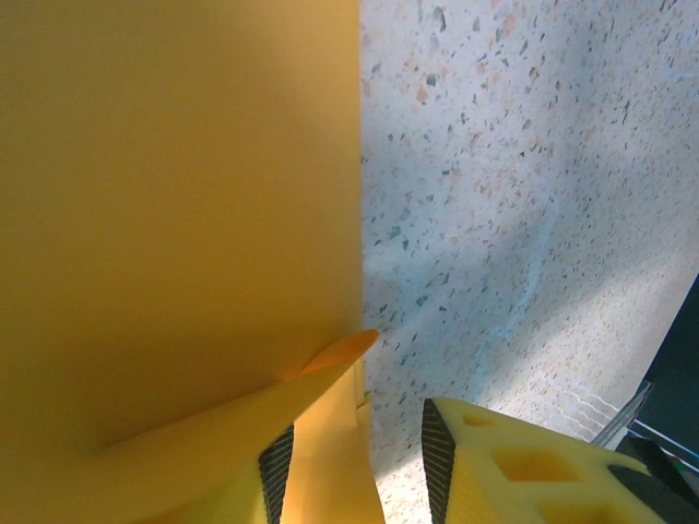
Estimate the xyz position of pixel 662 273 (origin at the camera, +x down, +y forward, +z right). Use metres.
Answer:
(0.009, 0.317, 0.236)

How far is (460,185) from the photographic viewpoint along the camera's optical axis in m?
0.104

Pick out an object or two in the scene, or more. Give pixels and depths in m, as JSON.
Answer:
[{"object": "paper", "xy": [175, 218], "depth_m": 0.060}]

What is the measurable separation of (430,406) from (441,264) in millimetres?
41

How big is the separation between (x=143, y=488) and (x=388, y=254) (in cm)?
6.3

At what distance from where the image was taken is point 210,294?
68 millimetres

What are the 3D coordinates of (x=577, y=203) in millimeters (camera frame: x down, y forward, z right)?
(-21, 156, 84)

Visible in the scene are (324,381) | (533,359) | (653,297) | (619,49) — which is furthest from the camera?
(653,297)

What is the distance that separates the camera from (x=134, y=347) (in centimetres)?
6.3

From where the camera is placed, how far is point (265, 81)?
62 mm

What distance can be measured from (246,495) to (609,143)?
0.539 ft

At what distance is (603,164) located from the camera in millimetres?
159

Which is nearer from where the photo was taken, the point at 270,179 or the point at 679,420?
the point at 270,179

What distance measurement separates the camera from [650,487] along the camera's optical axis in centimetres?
5.7

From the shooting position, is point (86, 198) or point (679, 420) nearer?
point (86, 198)

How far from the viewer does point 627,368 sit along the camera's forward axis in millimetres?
385

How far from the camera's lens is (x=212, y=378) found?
0.075 meters

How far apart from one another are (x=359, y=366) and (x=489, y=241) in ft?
0.176
